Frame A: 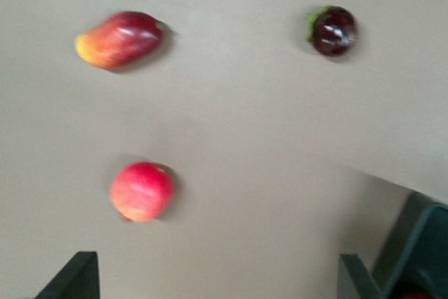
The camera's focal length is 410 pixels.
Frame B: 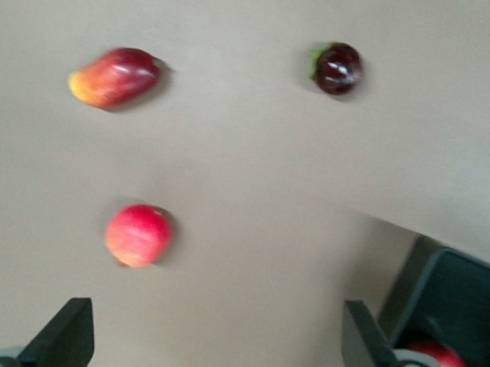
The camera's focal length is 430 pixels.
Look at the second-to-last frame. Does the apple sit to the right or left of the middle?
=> left
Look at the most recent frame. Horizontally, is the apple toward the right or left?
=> left
